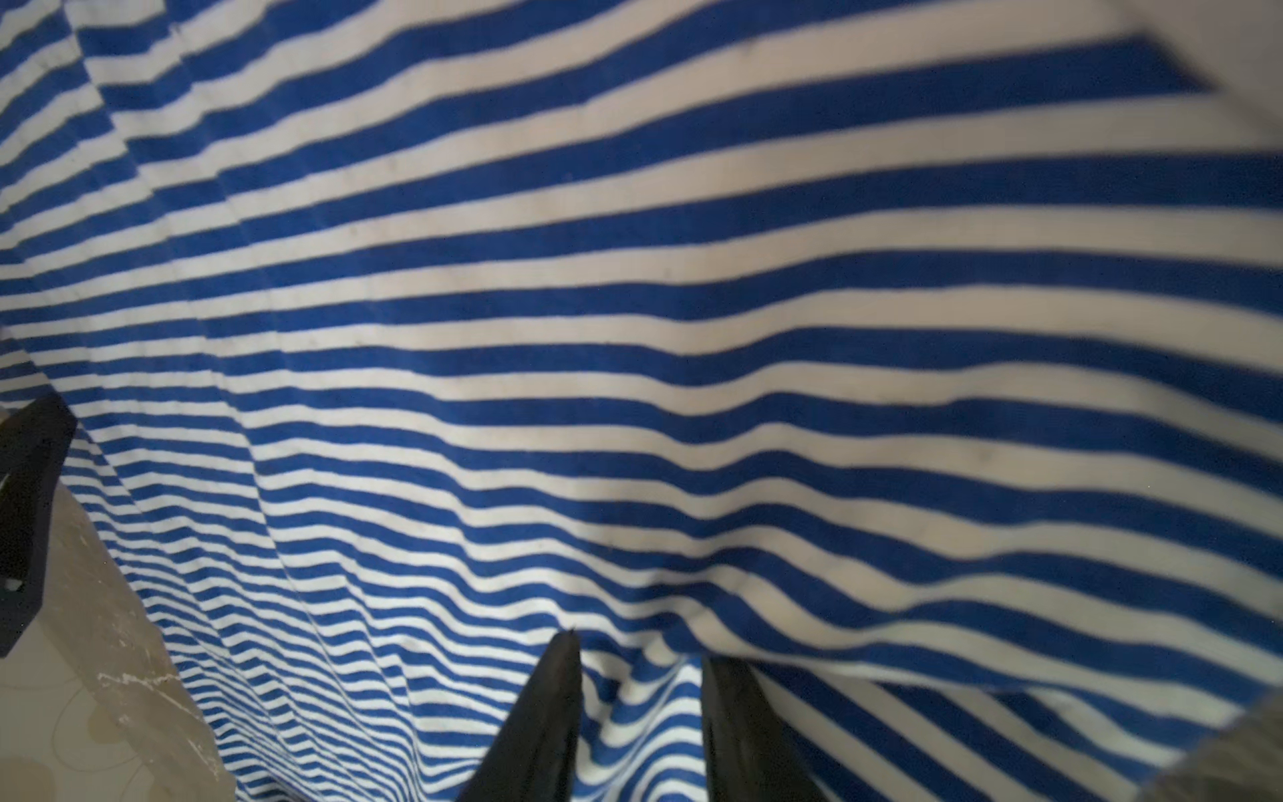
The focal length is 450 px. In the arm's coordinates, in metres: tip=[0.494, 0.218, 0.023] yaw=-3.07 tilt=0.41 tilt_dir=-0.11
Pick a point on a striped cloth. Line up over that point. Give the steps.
Striped cloth: at (755, 329)
Where the gripper would land: (642, 654)
Offset right in the image ≈ 0.016 m
Offset up in the image ≈ 0.066 m
Image right, in the arm's axes = (cos(yaw), sin(yaw)) = (cos(-3.07), sin(-3.07)) = (-0.997, -0.072)
Image up, in the arm's axes = (-sin(yaw), cos(yaw)) = (0.072, -0.997)
Move = offset right × image right + offset up × image up = 0.016 × (-0.997, -0.072) + 0.066 × (0.072, -0.997) = (-0.011, -0.067) m
Target = tip + move = (0.494, 0.218) + (-0.011, -0.067) = (0.483, 0.151) m
Distance to move = √((-0.011)² + (-0.067)²) = 0.068 m
Lined up to begin with (within 0.02 m)? 0.068 ≥ 0.02, so no
